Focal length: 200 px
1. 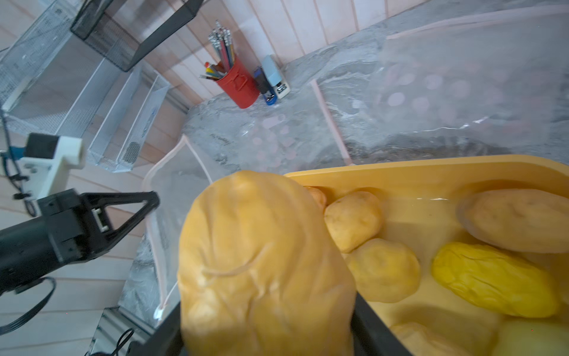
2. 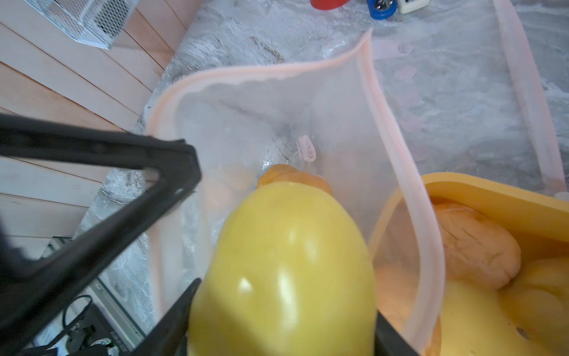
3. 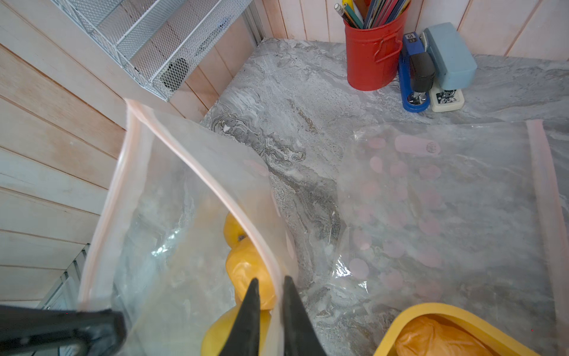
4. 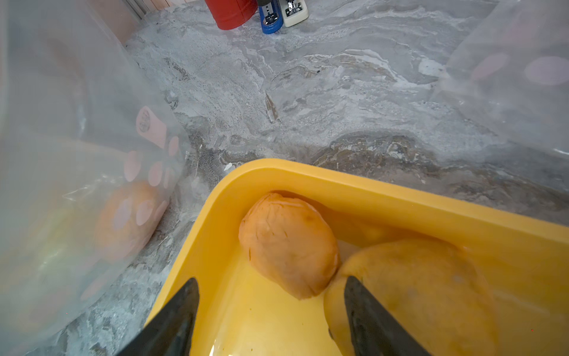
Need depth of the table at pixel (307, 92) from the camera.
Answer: Close to 26.1 cm.
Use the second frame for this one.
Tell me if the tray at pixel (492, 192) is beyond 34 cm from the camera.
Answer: No
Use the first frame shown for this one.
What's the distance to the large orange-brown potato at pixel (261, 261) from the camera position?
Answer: Close to 6.4 cm.
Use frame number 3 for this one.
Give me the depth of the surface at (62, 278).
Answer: I'd estimate 49.1 cm.
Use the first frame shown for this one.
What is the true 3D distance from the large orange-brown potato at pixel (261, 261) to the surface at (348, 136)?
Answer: They're about 38.3 cm apart.
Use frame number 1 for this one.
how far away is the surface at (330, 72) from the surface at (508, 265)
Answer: Close to 44.9 cm.
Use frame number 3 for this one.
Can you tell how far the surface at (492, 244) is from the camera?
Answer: Roughly 24.0 cm from the viewpoint.
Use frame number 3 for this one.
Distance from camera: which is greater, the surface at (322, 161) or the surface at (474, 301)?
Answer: The surface at (322, 161) sits farther back.
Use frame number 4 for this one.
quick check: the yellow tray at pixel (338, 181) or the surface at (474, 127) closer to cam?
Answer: The yellow tray at pixel (338, 181) is nearer the lens.
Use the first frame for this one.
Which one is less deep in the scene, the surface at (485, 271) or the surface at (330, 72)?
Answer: Going with the surface at (485, 271).
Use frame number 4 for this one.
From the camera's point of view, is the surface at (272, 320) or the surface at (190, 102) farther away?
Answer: The surface at (190, 102) is more distant.
